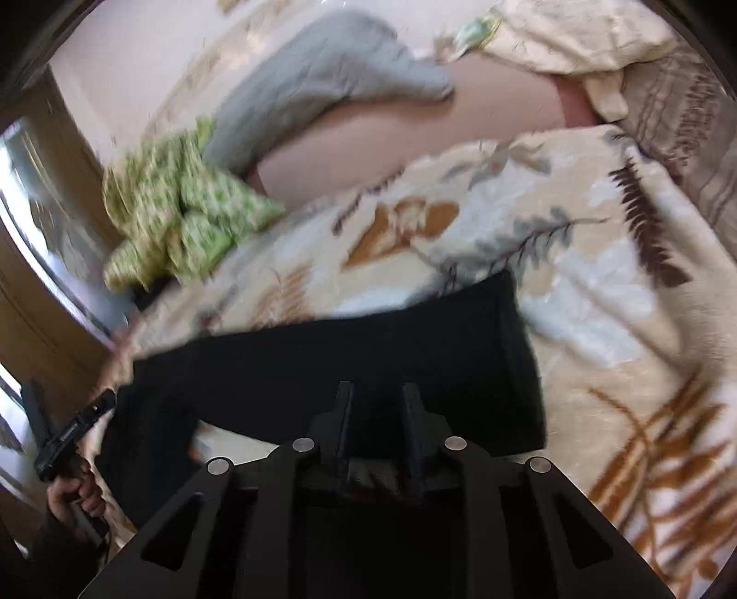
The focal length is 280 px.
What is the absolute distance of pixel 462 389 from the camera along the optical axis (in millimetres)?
150

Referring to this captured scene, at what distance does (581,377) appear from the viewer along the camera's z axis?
12.5 centimetres

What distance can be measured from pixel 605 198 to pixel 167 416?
0.524 meters

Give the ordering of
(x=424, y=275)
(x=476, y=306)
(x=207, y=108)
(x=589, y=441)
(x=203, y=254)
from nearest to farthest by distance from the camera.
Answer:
(x=589, y=441)
(x=476, y=306)
(x=424, y=275)
(x=203, y=254)
(x=207, y=108)

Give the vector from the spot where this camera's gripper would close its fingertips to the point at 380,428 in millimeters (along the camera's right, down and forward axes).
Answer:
(2, 30, 33)

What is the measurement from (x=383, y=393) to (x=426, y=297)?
8.7cm

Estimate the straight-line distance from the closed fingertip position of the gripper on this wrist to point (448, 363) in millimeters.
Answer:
56

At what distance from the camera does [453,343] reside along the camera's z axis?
0.173 metres

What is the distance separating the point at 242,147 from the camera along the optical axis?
18.87 inches

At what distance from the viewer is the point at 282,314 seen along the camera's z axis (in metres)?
0.300

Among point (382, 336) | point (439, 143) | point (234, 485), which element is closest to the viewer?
point (234, 485)

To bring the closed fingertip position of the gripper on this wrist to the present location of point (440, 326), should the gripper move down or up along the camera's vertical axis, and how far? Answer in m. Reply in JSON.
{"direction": "up", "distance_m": 0.031}

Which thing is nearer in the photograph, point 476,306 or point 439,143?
point 476,306

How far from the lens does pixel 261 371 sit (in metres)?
0.238

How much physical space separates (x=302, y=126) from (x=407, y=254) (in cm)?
40.8

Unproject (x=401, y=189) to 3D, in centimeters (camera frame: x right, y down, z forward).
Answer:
(3.7, -18.6, 38.0)

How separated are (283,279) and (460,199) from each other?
0.240m

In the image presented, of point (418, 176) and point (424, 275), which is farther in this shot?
point (418, 176)

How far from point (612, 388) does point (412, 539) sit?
13.1 centimetres

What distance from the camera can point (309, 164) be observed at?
506 mm

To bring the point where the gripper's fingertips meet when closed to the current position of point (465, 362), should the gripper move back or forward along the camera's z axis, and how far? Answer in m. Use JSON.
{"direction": "forward", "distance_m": 0.031}

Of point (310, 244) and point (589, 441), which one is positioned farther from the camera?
point (310, 244)

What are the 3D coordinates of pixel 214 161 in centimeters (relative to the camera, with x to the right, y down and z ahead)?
(-37.2, -36.1, 51.0)

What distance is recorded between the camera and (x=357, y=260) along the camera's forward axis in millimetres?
304

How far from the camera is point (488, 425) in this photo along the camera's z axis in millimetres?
130

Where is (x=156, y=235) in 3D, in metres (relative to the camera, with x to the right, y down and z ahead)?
(-0.496, -0.188, 0.485)

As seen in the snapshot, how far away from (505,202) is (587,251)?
10.9 centimetres
